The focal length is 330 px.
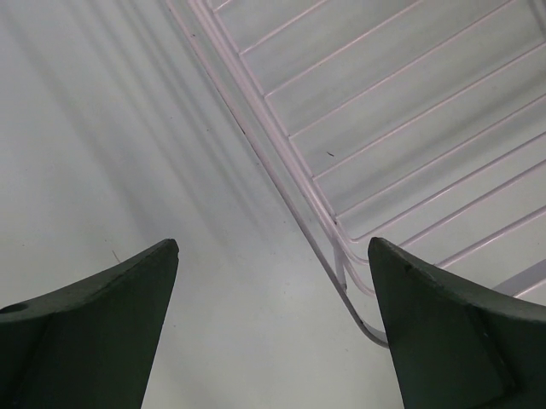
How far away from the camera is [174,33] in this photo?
0.713ft

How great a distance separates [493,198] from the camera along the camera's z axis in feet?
0.783

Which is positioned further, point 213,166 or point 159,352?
point 159,352

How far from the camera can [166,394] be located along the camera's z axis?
0.848 feet

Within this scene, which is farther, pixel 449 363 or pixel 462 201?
pixel 462 201

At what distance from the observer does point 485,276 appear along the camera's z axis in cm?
24.8

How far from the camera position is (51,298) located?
8.4 cm

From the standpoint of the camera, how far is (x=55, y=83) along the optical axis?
8.70 inches

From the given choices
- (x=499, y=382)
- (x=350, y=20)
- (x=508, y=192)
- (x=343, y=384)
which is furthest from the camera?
(x=343, y=384)

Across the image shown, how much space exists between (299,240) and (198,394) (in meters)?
0.146

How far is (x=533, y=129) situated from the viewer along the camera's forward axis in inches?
9.10

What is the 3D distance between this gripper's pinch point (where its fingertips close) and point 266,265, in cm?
9.8

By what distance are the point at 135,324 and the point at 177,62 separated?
177 millimetres

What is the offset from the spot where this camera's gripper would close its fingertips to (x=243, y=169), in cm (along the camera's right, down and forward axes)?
(-2.1, -4.4, 8.3)

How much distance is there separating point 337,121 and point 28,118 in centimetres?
21.0

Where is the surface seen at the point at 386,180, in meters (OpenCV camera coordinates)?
(0.078, -0.019, 0.235)

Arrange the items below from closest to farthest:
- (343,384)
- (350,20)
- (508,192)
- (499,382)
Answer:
1. (499,382)
2. (350,20)
3. (508,192)
4. (343,384)

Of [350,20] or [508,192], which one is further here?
[508,192]

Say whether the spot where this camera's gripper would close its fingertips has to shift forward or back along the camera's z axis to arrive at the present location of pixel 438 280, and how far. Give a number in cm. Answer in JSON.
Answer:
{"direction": "back", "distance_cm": 5.6}

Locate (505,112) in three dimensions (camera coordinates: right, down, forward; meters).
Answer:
(0.160, -0.066, 0.229)

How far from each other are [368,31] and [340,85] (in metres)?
0.039

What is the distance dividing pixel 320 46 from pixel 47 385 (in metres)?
0.223

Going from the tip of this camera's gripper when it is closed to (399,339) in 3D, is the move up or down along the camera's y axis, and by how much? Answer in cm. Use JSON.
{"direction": "down", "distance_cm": 2.8}

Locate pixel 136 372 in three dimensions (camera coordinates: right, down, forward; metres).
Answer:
(-0.045, 0.053, 0.106)

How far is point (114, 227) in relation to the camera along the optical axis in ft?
0.778

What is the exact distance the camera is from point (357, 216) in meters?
0.239

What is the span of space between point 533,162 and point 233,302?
239mm
